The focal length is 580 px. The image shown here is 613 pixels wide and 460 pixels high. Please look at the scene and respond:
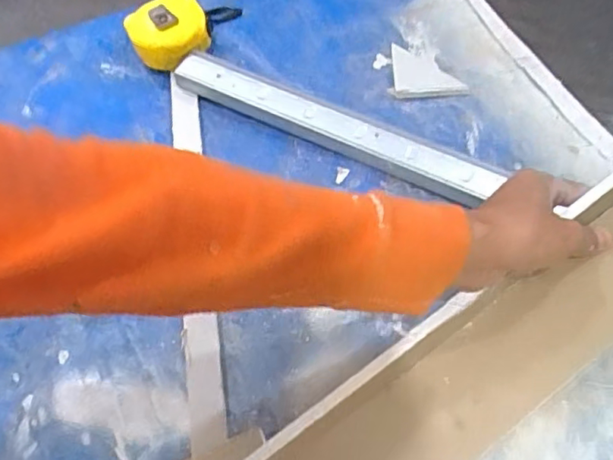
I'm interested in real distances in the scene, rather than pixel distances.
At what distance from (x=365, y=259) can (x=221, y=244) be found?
3.41 inches

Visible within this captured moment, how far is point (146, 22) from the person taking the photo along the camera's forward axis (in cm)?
58.3

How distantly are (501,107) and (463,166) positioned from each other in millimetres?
108

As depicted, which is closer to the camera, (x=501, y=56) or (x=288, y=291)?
(x=288, y=291)

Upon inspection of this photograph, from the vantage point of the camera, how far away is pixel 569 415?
0.400m

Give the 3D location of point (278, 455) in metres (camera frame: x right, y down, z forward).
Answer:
(-0.018, 0.146, 0.373)

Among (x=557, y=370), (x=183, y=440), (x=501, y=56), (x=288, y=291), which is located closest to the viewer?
(x=288, y=291)

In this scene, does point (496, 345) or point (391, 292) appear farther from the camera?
point (496, 345)

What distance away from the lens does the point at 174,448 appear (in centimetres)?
41.5

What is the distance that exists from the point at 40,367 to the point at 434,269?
1.041ft

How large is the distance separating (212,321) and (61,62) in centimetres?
36.8

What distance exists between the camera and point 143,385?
44.5cm

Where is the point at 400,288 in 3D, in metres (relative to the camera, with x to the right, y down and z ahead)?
(0.058, 0.036, 0.353)

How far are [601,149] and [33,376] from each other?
1.704 feet

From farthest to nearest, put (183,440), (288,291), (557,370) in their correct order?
1. (183,440)
2. (557,370)
3. (288,291)

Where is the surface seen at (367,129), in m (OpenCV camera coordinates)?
(0.055, -0.091, 0.517)

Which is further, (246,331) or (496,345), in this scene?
(246,331)

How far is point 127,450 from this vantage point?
418 mm

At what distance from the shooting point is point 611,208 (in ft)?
1.423

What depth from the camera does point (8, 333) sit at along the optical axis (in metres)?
0.481

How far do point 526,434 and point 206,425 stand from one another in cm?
22.9

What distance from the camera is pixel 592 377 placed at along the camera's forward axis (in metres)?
0.410

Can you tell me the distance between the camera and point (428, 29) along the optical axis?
616mm
